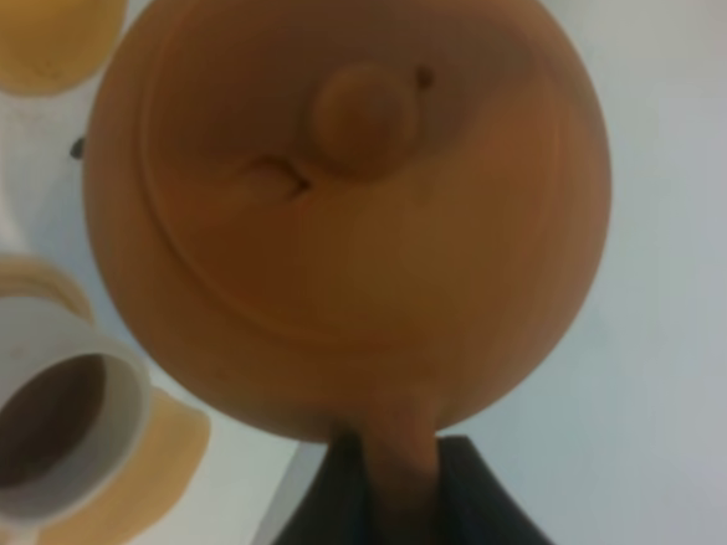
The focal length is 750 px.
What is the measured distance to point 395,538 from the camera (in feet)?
0.327

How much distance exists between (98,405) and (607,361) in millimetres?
284

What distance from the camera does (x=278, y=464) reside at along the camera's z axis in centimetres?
37.7

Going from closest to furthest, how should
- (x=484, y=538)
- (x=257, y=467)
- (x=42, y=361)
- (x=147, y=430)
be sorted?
(x=484, y=538), (x=42, y=361), (x=147, y=430), (x=257, y=467)

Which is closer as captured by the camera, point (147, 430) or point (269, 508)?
point (147, 430)

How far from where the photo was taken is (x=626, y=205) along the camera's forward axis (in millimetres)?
395

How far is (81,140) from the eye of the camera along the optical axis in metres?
0.216

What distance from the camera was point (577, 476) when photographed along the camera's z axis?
42.2 centimetres

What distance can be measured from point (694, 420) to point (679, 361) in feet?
0.106

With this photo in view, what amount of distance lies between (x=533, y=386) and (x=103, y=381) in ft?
0.877

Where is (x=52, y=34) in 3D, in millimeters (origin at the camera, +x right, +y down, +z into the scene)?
(-79, -61, 197)

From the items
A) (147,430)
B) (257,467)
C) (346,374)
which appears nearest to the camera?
(346,374)

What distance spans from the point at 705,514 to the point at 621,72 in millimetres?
237

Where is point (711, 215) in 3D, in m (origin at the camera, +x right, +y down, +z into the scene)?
(0.176, -0.029, 0.385)

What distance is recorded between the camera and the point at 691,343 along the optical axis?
1.303 ft

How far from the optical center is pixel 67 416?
0.223m

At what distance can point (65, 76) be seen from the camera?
205 millimetres

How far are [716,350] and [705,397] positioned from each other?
0.085 feet

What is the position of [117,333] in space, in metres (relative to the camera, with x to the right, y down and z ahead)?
(-0.081, 0.020, 0.253)

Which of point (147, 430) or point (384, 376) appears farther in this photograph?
point (147, 430)

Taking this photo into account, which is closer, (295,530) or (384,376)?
(295,530)

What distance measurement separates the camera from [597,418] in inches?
16.38
